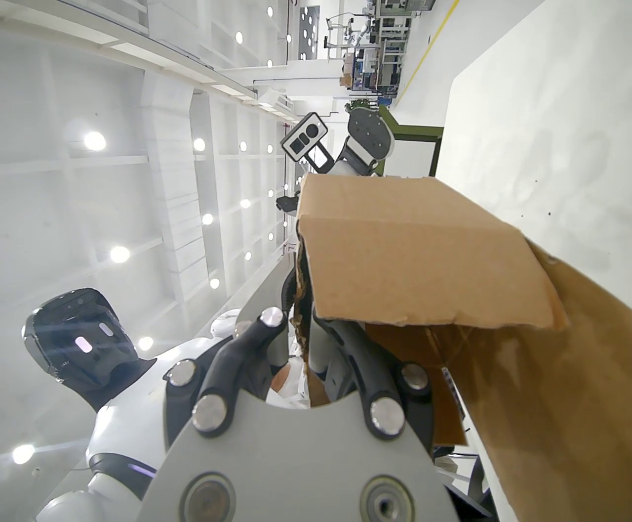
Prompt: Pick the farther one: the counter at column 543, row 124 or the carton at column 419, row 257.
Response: counter

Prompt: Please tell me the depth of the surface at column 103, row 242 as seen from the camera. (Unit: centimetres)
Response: 291.6

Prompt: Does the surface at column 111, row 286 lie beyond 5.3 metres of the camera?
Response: no

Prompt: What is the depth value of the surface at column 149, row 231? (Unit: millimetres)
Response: 3451

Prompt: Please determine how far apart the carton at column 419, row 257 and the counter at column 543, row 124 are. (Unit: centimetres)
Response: 31.7

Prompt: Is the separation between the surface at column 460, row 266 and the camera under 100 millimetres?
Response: yes

